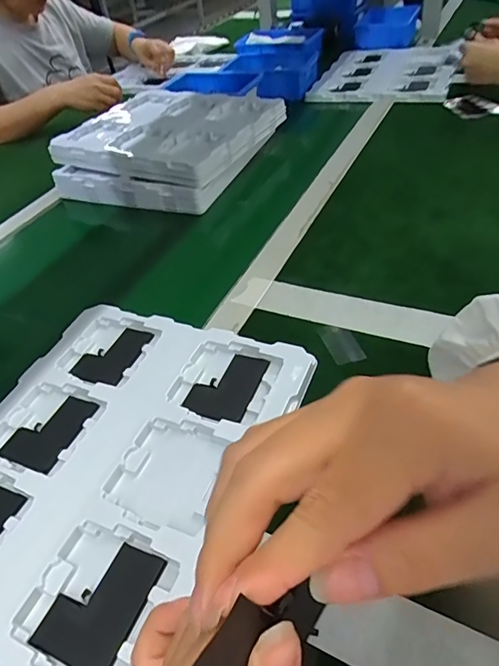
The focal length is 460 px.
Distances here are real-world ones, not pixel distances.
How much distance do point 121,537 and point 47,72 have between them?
117.9cm

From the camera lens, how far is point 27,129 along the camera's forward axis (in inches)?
39.49

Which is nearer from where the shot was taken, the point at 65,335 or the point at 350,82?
the point at 65,335

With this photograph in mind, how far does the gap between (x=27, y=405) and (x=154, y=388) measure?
131 mm

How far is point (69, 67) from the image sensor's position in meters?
1.155

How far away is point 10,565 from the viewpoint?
13.29 inches

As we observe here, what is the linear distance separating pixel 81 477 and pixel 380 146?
2.569ft

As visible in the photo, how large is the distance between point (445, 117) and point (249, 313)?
0.609 meters

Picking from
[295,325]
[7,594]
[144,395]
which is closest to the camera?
[7,594]

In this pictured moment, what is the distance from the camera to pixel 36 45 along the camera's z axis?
3.580 feet

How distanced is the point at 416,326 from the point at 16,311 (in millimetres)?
937

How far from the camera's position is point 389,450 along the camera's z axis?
0.422 feet

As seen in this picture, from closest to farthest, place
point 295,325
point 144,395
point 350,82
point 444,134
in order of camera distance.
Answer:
point 144,395, point 295,325, point 444,134, point 350,82

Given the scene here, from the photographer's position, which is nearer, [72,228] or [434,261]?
[434,261]

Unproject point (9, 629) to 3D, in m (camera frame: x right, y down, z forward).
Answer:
(-0.159, 0.197, 0.304)

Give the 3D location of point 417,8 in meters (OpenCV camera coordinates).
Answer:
(0.375, -0.724, 1.025)

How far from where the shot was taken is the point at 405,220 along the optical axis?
0.635 meters

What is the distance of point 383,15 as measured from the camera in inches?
42.84

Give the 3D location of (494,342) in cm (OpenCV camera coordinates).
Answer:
(15.3, 0.6, 28.6)

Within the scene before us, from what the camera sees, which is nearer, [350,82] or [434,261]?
[434,261]

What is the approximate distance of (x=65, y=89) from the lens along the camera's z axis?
0.963 meters

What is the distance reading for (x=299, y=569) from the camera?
12.8 centimetres

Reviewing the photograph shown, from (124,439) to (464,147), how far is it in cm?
76.9
